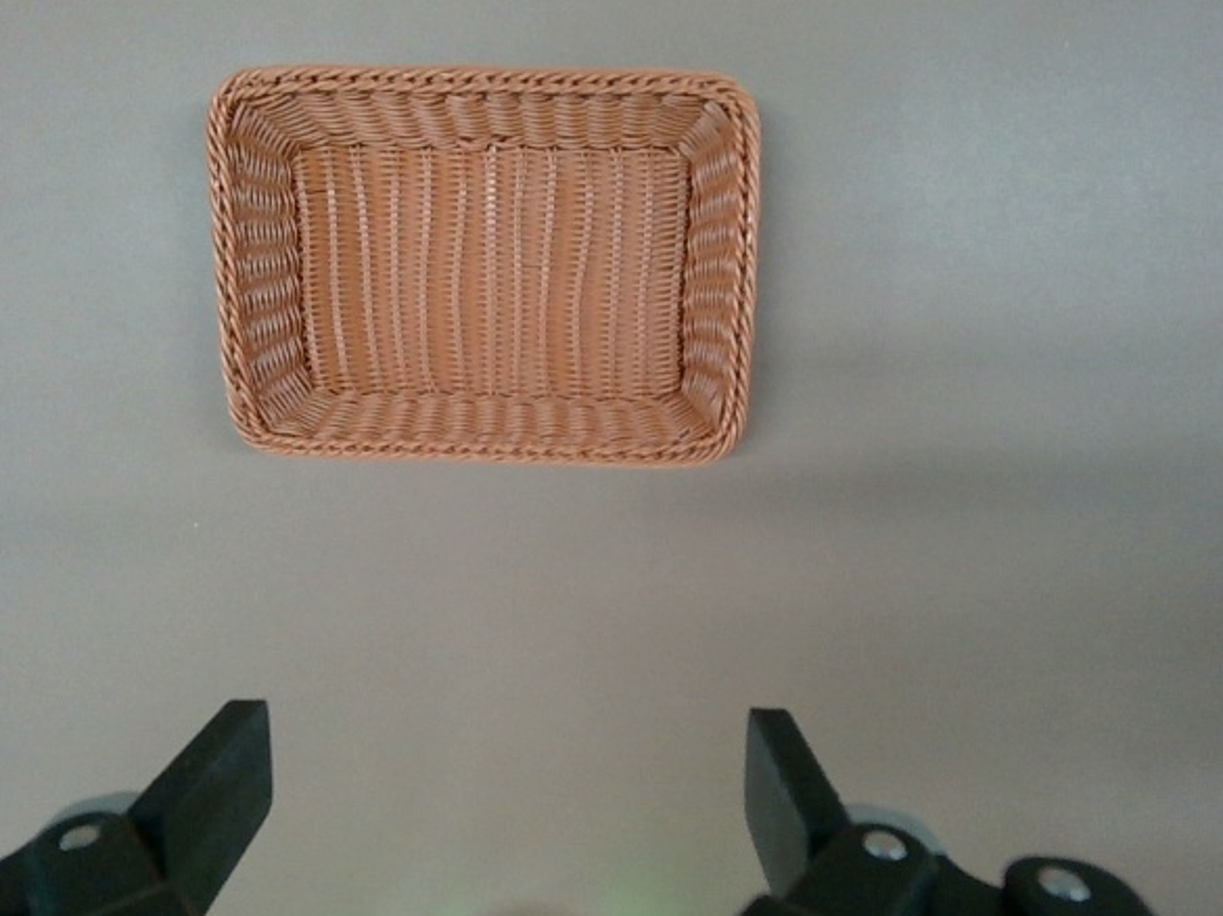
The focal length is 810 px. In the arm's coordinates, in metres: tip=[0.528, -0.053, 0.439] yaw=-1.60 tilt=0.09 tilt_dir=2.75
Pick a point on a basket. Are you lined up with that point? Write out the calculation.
Basket: pixel (477, 260)
Where the gripper would land: (564, 440)
Gap right in the picture ≈ -0.061 m
Gap up in the picture ≈ 0.121 m
Picture right, in the arm's axes = (cos(yaw), sin(yaw)) = (cos(-1.60), sin(-1.60)) = (-0.029, -1.000)
Picture up, in the arm's axes = (-sin(yaw), cos(yaw)) = (1.000, -0.029)
Move = gap right × picture right + gap up × picture up = -0.061 × (-0.029, -1.000) + 0.121 × (1.000, -0.029) = (0.123, 0.057) m
Target = tip + move = (0.528, -0.053) + (0.123, 0.057) = (0.651, 0.004) m
Distance to move = √(0.123² + 0.057²) = 0.136 m
Lined up (within 0.02 m)? 0.136 ≥ 0.02, so no
